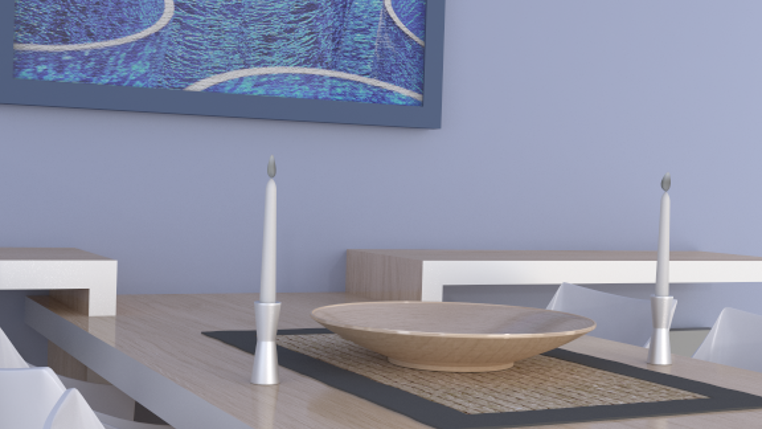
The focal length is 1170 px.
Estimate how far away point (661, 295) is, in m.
2.104
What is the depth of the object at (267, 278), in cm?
178.5
